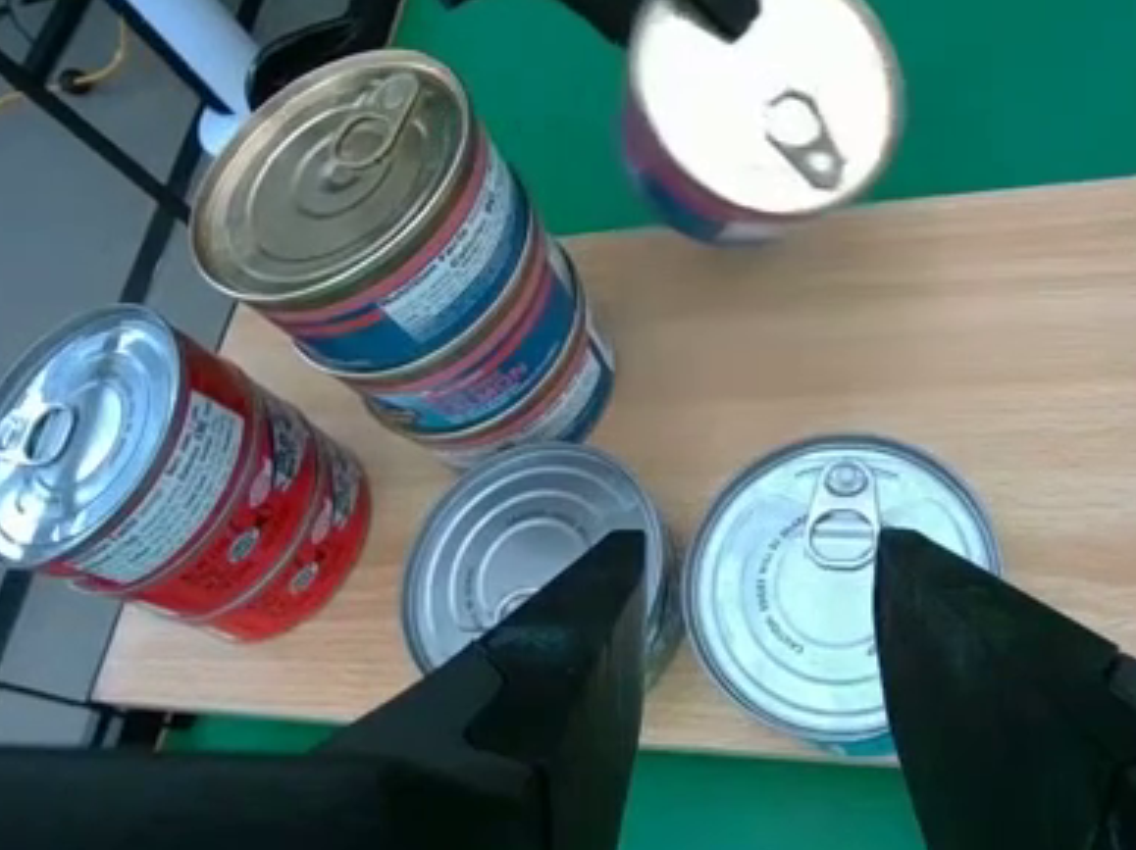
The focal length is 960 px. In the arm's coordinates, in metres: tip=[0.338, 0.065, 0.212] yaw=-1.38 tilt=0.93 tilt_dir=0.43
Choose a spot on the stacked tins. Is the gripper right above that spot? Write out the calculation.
Stacked tins: pixel (404, 245)
Going straight down, the gripper lands at: (926, 838)
Offset right in the image ≈ -0.098 m
Offset up in the image ≈ 0.121 m
Image right, in the arm's axes = (cos(yaw), sin(yaw)) = (cos(-1.38), sin(-1.38)) = (0.190, -0.982)
Image up, in the arm's axes = (-sin(yaw), cos(yaw)) = (0.982, 0.190)
Move = offset right × image right + offset up × image up = -0.098 × (0.190, -0.982) + 0.121 × (0.982, 0.190) = (0.100, 0.119) m
Goal = tip + move = (0.338, 0.065) + (0.100, 0.119) = (0.438, 0.184) m
Distance to move = √(0.100² + 0.119²) = 0.155 m
Lined up (within 0.02 m)? 0.155 ≥ 0.02, so no
